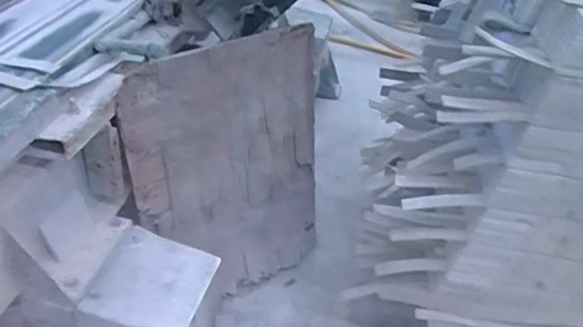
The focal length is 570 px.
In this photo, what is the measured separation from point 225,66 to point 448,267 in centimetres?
73.5

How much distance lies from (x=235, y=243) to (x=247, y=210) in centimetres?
10.7

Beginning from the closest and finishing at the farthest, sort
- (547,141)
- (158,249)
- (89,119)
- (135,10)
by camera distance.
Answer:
1. (547,141)
2. (89,119)
3. (158,249)
4. (135,10)

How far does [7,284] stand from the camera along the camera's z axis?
1.098m

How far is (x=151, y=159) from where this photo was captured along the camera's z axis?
4.593 feet

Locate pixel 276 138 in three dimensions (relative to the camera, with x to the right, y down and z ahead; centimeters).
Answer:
(-4.2, -7.2, 160.9)

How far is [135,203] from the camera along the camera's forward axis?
4.686 feet

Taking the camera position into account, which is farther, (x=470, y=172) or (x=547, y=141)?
(x=470, y=172)

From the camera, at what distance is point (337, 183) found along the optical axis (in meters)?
2.328

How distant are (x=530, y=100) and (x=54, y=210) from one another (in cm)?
100.5

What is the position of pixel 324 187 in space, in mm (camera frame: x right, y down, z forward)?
(133, 96, 2280)

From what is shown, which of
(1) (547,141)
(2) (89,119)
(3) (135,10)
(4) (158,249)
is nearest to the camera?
(1) (547,141)

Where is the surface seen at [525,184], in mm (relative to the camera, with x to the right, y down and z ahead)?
(470, 42, 1139)

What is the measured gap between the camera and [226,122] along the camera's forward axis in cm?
148.9

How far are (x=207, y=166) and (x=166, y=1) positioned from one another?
0.477 metres

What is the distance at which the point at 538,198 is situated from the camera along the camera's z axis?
1.153m

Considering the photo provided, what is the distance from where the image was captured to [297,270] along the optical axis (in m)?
1.807

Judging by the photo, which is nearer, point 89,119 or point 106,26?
point 89,119

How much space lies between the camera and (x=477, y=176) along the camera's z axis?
4.392 feet

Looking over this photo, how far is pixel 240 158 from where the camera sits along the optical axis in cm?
156.1

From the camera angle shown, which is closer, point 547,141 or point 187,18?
point 547,141

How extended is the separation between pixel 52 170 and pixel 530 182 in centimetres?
101.9

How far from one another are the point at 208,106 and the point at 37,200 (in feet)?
1.521
